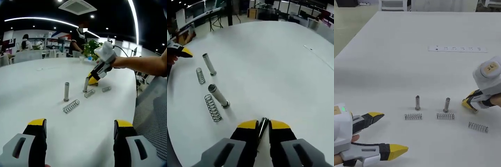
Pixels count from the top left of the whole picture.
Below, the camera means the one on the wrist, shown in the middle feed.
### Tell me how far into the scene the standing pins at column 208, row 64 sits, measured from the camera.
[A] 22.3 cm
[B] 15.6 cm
[B]

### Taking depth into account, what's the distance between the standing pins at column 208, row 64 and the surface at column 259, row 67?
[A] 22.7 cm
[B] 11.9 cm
[B]

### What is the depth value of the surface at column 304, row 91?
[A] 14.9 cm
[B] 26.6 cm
[A]

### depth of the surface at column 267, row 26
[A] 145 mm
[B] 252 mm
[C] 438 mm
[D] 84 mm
[C]

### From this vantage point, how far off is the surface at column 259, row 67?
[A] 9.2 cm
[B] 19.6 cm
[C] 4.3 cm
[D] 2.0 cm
[B]

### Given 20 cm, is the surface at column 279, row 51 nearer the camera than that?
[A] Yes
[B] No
[B]

